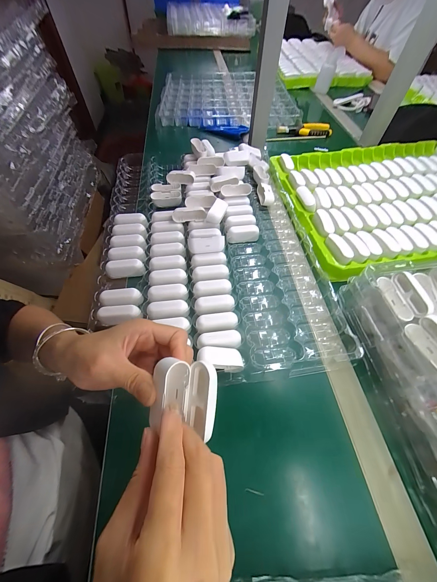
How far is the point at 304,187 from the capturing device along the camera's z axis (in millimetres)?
502

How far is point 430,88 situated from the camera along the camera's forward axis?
81.0 centimetres

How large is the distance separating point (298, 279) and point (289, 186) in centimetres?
25.5

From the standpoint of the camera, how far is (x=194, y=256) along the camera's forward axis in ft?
1.325

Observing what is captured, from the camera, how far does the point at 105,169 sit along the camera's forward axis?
1403mm

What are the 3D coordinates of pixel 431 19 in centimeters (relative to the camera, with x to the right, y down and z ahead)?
(41.7, -53.3, 44.4)

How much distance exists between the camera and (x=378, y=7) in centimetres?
92.7

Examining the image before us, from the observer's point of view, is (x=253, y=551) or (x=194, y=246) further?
(x=194, y=246)

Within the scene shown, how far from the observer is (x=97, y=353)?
0.195 m

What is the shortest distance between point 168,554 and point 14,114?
3.166 ft

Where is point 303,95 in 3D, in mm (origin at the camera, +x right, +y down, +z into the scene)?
(338, -779, 902)

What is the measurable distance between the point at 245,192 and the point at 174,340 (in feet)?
1.277

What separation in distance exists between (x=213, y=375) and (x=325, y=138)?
821 mm

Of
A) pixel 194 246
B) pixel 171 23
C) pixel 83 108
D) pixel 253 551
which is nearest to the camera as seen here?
pixel 253 551

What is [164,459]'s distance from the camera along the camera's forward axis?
13.6 cm

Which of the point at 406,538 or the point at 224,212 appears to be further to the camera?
the point at 224,212

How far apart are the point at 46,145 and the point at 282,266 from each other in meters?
0.862

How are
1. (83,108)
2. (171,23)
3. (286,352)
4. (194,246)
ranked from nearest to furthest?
(286,352)
(194,246)
(171,23)
(83,108)

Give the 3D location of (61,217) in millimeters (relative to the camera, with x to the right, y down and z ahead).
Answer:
(-571, -266, 826)

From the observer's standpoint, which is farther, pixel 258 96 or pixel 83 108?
pixel 83 108

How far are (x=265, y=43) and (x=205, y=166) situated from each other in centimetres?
23.7

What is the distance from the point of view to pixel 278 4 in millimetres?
369

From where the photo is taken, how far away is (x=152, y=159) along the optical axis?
1.904 ft
